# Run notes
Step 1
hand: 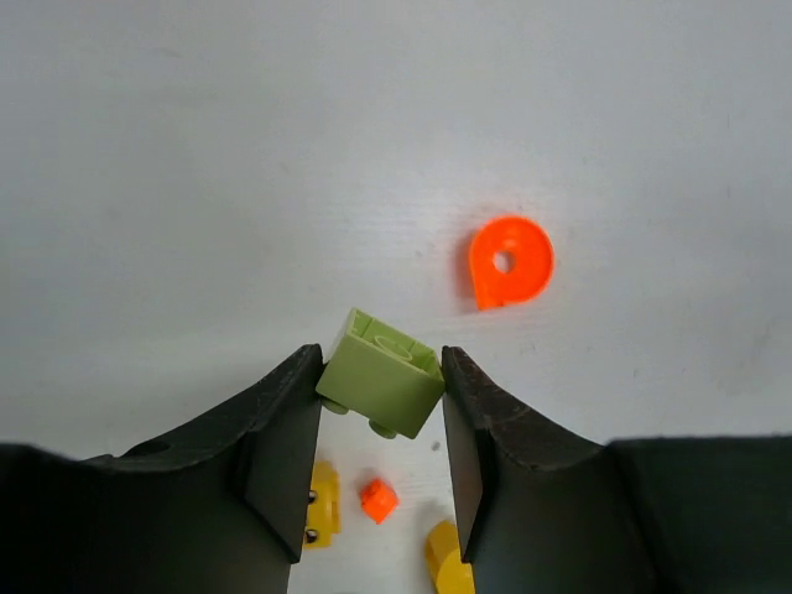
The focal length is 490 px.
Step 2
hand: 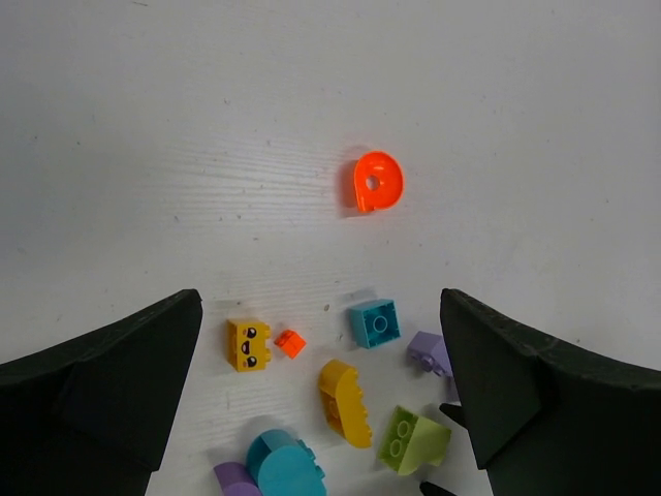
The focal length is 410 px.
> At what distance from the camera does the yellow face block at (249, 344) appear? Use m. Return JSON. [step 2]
{"result_m": 0.265}
